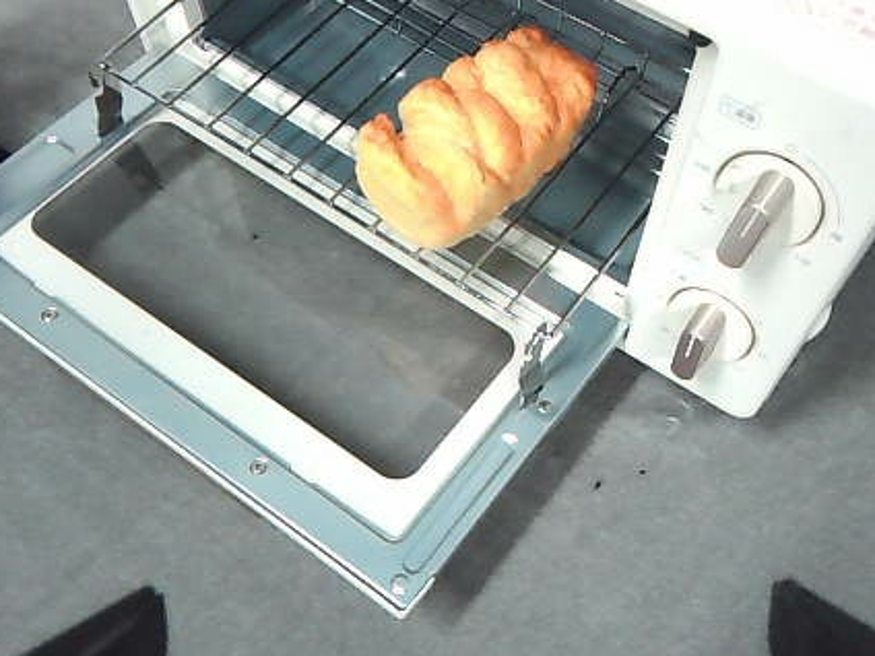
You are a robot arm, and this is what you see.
L/R offset to the golden-orange bread near 485,126 from the tips? Reply in plain English.
=> For the fingers to line up with the golden-orange bread near 485,126, the hand should shift 7 millimetres to the right.
For the golden-orange bread near 485,126, give the up-or-down offset from the gripper's boresight in the wrist image. Reply in plain English.
=> In the wrist view, the vertical jog that puts the tool tip in line with the golden-orange bread near 485,126 is 37 millimetres up.
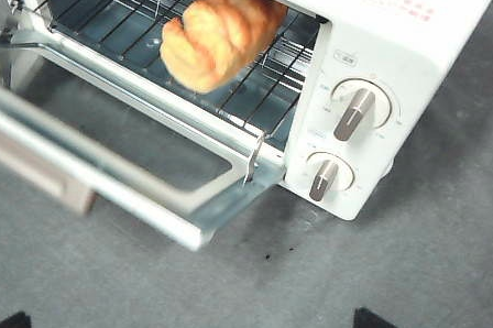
L/R offset to the golden-orange bread from the tips? Reply in plain English.
=> For the fingers to line up with the golden-orange bread, the hand should shift 28 millimetres to the right.
For the golden-orange bread, give the up-or-down offset from the gripper's boresight in the wrist image. Reply in plain English.
=> In the wrist view, the vertical jog that puts the tool tip in line with the golden-orange bread is 65 millimetres up.
